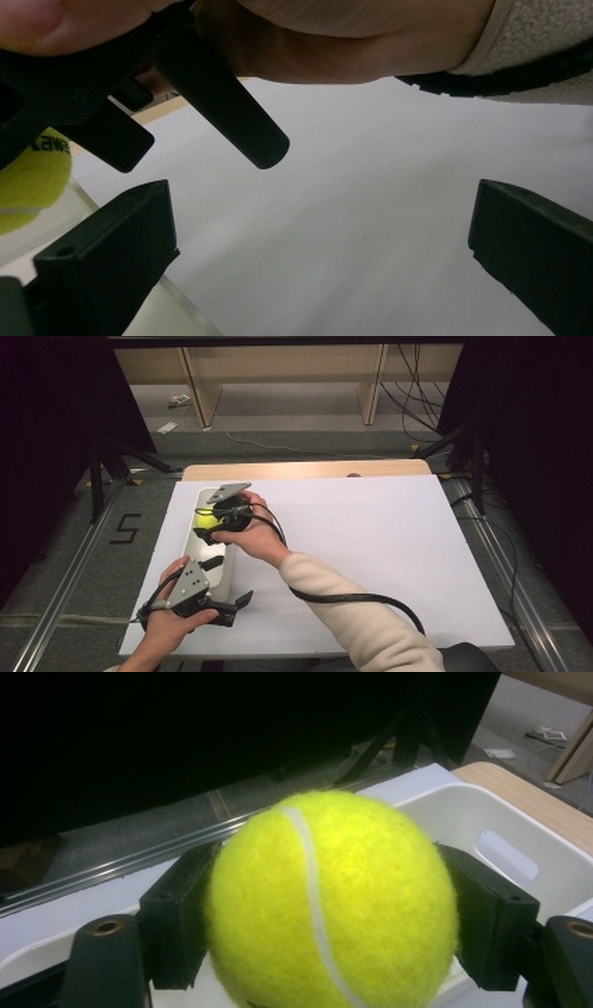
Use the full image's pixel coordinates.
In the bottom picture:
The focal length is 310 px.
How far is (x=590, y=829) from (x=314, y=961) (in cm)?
41.5

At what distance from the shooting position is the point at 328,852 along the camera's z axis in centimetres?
6.4

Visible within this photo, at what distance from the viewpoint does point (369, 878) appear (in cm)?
6.4

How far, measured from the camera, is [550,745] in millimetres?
1638

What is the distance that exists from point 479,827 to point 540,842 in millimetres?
38

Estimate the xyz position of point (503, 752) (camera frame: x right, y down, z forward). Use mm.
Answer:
(1112, -466, 1612)

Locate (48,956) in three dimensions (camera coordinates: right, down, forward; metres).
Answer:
(-0.114, 0.054, 0.139)

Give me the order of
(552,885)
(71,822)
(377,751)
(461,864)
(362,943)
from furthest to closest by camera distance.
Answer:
(377,751) → (71,822) → (552,885) → (461,864) → (362,943)

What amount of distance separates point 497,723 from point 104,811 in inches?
84.08

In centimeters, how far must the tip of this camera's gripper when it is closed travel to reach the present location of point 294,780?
136.3

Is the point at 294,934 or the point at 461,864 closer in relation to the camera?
the point at 294,934

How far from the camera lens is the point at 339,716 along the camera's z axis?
1.185 m

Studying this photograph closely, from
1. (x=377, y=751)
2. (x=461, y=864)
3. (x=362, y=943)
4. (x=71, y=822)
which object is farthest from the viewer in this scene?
(x=377, y=751)

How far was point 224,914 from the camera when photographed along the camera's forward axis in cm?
7.0

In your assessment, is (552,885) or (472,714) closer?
(552,885)

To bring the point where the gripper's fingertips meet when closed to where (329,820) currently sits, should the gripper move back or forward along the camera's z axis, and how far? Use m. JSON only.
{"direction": "back", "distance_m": 0.043}

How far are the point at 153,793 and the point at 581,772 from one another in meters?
1.875

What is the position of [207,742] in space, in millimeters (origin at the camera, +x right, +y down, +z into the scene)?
(-297, -326, 1021)

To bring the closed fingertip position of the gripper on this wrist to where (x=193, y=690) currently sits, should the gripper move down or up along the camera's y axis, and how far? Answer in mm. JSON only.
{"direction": "up", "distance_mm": 435}

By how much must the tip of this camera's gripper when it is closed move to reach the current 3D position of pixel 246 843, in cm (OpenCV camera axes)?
(-2.0, -0.6, -4.0)

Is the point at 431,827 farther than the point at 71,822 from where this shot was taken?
No

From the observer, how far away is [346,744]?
133.1 cm

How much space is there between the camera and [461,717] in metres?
1.181

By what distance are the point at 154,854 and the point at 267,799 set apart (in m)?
0.519

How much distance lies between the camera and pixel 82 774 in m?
0.924

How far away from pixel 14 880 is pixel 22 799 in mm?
304

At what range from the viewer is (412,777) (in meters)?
0.360
